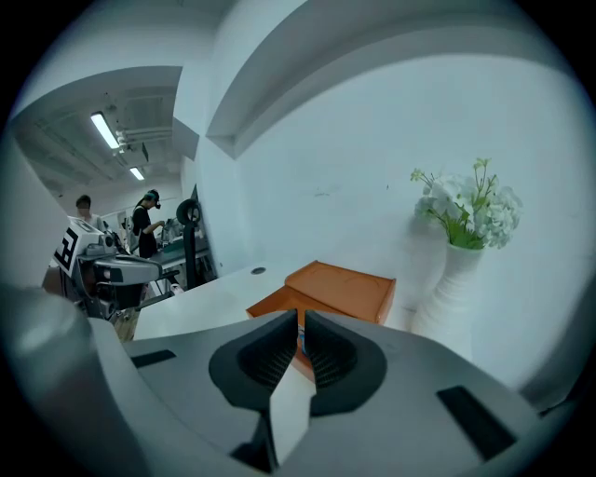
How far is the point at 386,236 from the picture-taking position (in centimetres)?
29.7

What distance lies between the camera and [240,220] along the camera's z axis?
32.66 inches

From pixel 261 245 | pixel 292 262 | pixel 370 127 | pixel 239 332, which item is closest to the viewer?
pixel 239 332

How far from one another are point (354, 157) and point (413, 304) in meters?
0.391

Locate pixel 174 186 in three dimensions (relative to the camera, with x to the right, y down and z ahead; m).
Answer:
(-3.916, -1.670, 3.418)

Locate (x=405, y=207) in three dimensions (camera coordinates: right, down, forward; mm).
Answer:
(227, -69, 253)

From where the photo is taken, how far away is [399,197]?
0.258 metres

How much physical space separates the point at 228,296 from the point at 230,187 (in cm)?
62.5

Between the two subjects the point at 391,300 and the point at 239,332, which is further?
the point at 391,300

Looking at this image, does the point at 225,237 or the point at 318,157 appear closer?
the point at 318,157

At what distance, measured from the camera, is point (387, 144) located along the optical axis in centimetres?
24.0

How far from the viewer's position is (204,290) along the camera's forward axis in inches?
19.53

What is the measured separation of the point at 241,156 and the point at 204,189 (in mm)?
276

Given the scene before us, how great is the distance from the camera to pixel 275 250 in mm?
644

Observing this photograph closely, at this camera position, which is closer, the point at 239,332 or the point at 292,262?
the point at 239,332

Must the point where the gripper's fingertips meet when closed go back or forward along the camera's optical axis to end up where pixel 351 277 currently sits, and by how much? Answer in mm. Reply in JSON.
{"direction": "forward", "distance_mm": 247}

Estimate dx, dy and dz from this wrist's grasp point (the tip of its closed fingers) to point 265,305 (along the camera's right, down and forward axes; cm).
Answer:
(-7.5, 10.9, 21.9)

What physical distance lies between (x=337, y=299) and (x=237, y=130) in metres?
0.948

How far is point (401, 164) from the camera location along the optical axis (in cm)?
23.5

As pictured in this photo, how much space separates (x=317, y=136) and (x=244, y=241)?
71.8 cm

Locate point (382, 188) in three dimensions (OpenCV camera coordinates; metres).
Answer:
(0.187, -0.115, 0.279)

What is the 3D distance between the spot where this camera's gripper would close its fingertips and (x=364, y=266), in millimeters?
310

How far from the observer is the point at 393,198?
0.267 meters

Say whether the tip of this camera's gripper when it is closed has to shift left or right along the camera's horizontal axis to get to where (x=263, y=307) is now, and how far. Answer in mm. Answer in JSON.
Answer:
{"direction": "left", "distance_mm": 81}

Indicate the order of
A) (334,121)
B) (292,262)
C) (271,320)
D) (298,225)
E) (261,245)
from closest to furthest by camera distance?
(271,320)
(334,121)
(298,225)
(292,262)
(261,245)

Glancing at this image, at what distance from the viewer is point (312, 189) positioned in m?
0.414
